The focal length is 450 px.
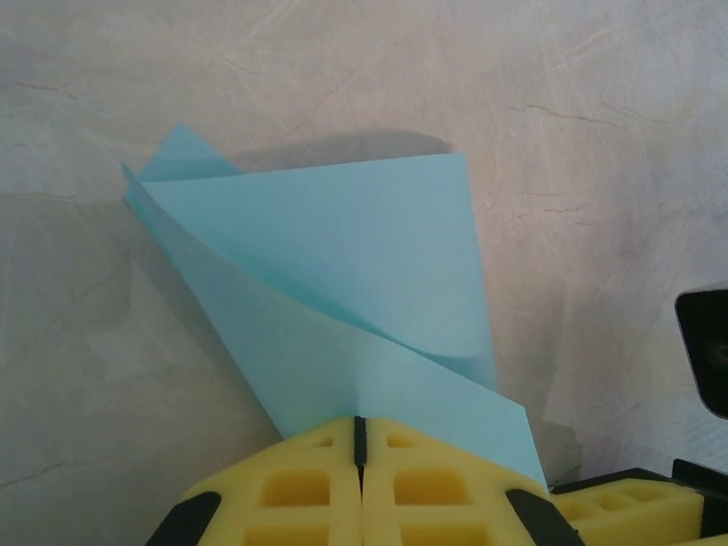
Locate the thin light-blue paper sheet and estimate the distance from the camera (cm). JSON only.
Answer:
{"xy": [341, 284], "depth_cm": 9.9}

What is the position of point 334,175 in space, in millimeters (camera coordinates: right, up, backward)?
(-5, 21, -97)

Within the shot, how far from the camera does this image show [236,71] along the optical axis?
84 millimetres

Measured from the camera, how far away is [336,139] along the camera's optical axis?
0.096m

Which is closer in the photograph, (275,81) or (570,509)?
(275,81)

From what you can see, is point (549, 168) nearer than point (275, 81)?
No

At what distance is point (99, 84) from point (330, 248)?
0.050 meters

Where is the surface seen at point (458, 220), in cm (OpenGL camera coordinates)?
(2.7, 1.4, -11.9)

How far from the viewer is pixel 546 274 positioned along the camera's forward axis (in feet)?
0.464

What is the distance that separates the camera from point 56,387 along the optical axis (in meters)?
0.068

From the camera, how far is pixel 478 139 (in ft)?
0.402

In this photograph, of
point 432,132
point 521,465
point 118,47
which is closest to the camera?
point 118,47

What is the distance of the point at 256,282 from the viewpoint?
87 millimetres

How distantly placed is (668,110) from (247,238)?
0.667 ft

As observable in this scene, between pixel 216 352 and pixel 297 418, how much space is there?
0.073ft

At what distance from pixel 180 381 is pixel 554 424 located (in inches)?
4.74

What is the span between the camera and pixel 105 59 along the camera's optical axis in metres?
0.071

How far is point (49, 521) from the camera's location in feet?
0.221
